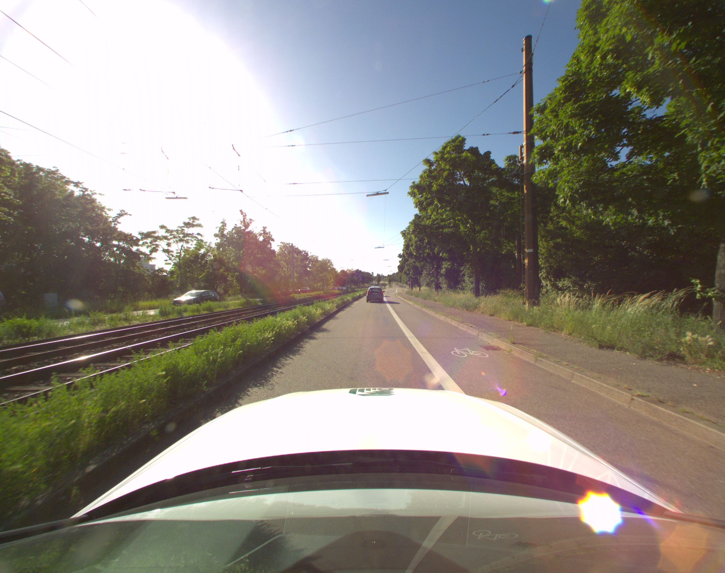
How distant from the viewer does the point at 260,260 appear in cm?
3651

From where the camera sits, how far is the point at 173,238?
4340 cm

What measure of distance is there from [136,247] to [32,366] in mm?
31900

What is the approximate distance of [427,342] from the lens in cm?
735

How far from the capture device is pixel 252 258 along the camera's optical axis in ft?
129

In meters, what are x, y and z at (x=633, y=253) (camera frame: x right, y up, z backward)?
(11.16, 1.28, -11.40)

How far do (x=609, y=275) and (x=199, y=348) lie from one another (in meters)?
15.7

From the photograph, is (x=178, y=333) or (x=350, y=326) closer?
(x=178, y=333)

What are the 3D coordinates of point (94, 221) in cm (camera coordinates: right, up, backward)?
(-2743, 630, -2728)

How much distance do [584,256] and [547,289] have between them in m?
4.75

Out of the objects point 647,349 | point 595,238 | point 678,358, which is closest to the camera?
point 678,358

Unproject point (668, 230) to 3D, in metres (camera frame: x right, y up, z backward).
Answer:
(5.31, 0.95, -4.80)

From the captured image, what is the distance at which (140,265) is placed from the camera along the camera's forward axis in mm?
33849

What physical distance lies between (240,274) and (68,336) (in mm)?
27432

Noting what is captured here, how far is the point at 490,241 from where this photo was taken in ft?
48.5

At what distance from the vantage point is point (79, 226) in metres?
24.9

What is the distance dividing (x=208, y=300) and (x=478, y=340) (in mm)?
16417

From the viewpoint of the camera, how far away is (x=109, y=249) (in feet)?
84.8

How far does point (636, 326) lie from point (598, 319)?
0.66m

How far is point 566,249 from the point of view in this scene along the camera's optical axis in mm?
17447

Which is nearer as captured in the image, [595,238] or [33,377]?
[33,377]

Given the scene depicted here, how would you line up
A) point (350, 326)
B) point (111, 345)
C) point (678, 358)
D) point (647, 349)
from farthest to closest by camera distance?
point (350, 326) → point (111, 345) → point (647, 349) → point (678, 358)

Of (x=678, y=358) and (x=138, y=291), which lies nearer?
(x=678, y=358)
